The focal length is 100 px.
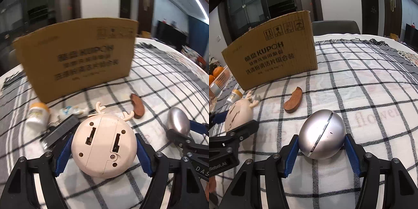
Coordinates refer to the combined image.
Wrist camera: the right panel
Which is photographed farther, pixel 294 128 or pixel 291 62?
pixel 291 62

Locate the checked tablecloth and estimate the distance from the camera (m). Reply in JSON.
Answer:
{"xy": [376, 96], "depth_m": 0.157}

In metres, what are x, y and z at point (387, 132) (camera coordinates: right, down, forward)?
(0.108, 0.040, 0.112)

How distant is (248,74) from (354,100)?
0.257 m

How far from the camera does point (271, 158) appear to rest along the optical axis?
2.76 inches

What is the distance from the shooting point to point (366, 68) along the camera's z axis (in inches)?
8.54

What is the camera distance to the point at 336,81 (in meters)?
0.198

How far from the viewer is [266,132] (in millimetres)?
150

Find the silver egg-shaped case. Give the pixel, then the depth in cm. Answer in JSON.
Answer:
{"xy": [321, 133], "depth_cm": 9.7}

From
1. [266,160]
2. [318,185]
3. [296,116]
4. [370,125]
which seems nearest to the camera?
[266,160]

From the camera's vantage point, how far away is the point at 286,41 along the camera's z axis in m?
0.168

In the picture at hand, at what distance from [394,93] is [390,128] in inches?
3.48

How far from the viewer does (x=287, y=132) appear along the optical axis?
14.4cm

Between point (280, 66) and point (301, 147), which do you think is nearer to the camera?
point (301, 147)

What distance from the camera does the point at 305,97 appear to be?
0.182 meters

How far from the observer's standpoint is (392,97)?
0.148 m

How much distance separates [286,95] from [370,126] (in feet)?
0.541

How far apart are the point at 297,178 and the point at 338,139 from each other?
0.241ft

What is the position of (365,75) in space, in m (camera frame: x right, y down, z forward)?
(0.118, -0.068, 0.198)
